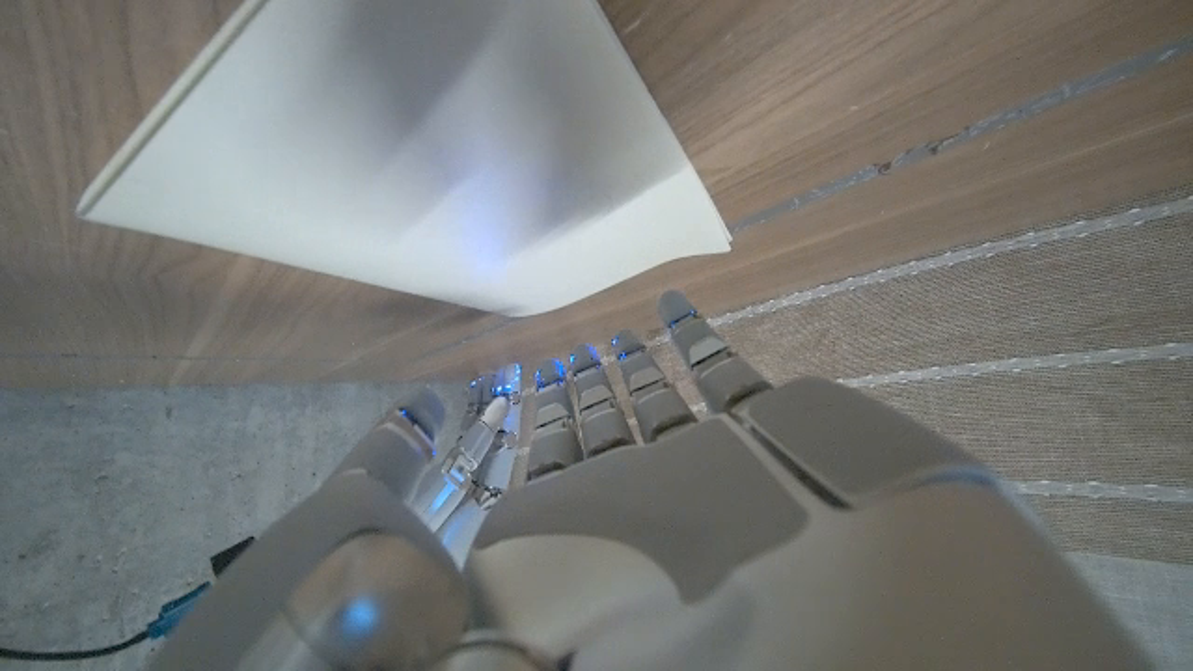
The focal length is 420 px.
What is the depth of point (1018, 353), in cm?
40.1
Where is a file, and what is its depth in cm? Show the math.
Position in the image: (401, 142)
Opposite edges: (114, 158), (686, 158)
Size in pixels = 686 - 114 = 572 px
Physical size ≈ 24.5 cm
Depth = focal length * physical size / size in pixels = 420 * 24.5 / 572 = 18.0 cm
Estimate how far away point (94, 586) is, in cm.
57.9
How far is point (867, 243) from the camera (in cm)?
38.1
